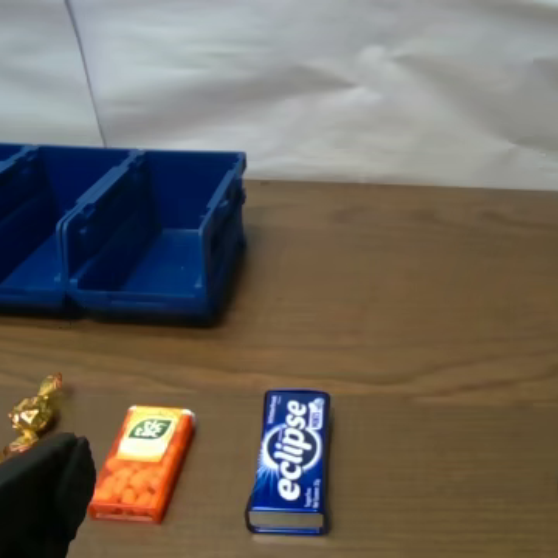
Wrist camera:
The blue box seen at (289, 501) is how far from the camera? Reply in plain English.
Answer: Looks like 24.3 centimetres.
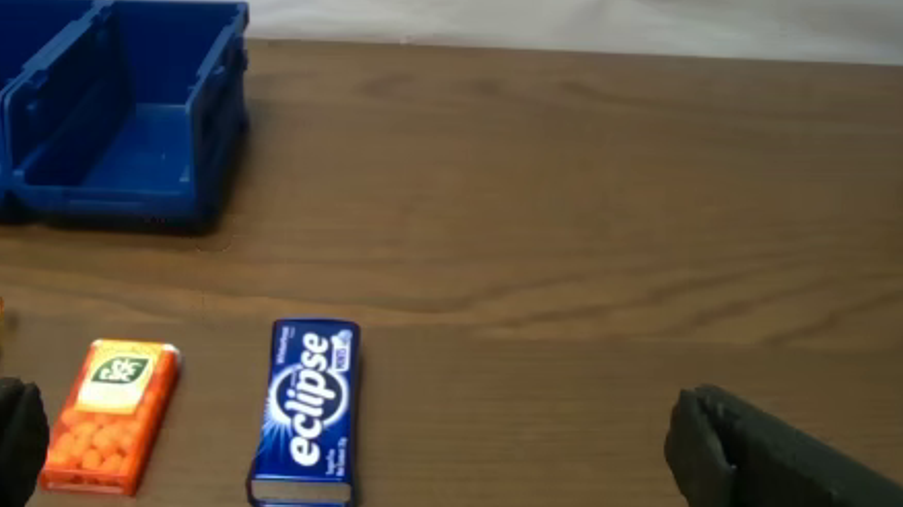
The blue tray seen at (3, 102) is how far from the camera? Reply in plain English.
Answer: Looks like 34.0 centimetres.
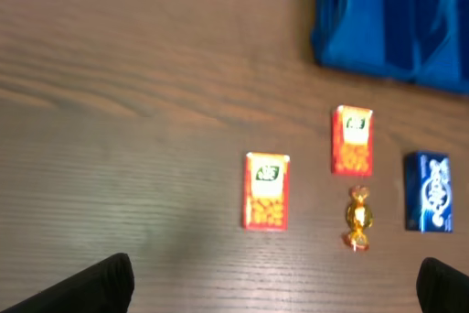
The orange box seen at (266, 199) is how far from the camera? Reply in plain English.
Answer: Looks like 24.8 centimetres.
